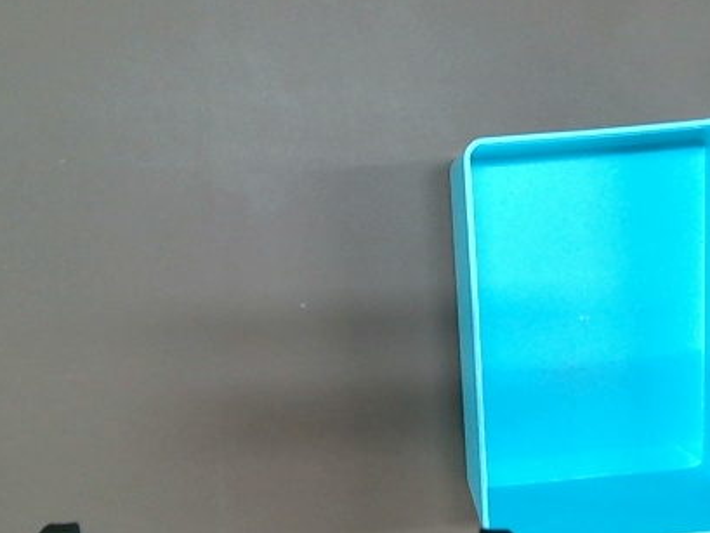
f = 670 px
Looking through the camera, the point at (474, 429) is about 20.7 in away.
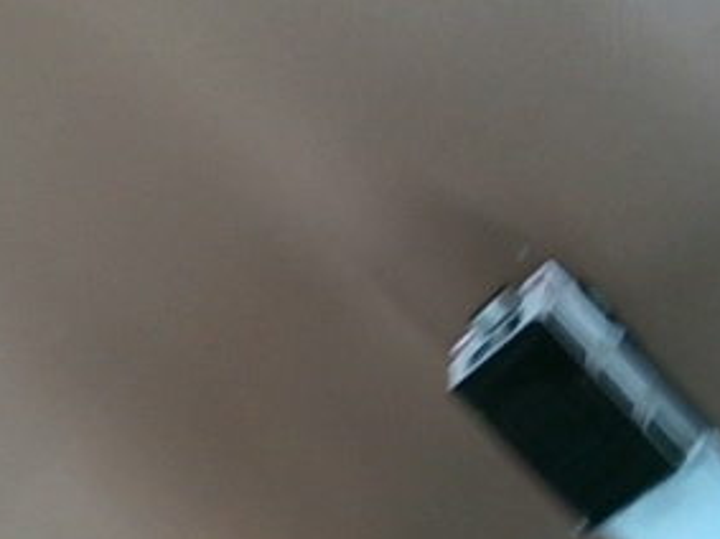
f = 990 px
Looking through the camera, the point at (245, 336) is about 15.9 in away.
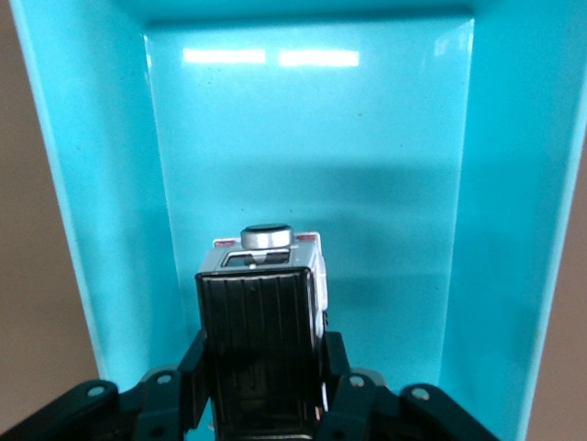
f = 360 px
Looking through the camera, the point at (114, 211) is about 8.3 in away.
